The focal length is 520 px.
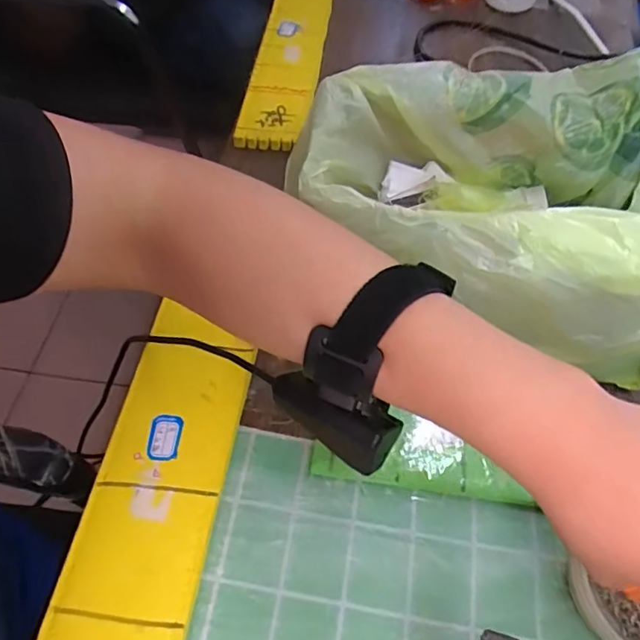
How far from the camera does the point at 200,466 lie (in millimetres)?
338

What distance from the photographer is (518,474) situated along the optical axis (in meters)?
0.227

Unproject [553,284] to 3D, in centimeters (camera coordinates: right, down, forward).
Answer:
(14.0, -2.1, 31.7)

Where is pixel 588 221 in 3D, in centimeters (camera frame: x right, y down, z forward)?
(16.5, -6.0, 32.5)

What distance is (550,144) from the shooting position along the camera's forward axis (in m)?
0.386

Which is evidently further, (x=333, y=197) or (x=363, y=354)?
(x=333, y=197)

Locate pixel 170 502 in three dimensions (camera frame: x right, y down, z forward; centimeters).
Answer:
(-9.4, 11.6, 32.8)

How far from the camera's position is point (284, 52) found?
0.593m

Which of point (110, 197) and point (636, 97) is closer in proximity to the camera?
point (110, 197)

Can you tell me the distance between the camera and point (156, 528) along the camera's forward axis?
0.320 metres

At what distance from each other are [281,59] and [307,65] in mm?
35

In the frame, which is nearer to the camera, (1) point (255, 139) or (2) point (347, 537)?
(2) point (347, 537)

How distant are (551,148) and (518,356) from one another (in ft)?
0.744

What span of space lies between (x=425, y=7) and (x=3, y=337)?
4.366 ft

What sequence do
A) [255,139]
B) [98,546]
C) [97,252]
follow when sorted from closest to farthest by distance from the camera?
[97,252]
[98,546]
[255,139]

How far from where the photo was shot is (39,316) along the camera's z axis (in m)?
1.409

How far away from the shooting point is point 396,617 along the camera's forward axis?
306mm

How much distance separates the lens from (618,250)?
31.3 centimetres

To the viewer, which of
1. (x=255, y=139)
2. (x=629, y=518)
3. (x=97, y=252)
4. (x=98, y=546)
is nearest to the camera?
(x=629, y=518)

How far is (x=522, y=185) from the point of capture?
0.428m

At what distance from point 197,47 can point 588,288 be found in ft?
2.439

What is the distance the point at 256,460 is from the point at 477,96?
30.3 cm

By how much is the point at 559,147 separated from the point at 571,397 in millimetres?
237
